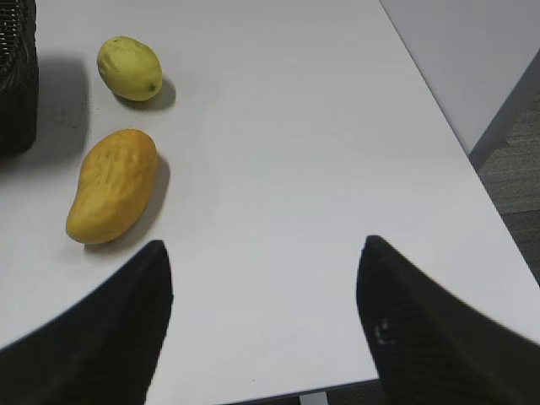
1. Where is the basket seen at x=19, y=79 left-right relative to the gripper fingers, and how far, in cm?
left: 21.4
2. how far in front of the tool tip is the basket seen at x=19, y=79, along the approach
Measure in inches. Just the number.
11.1
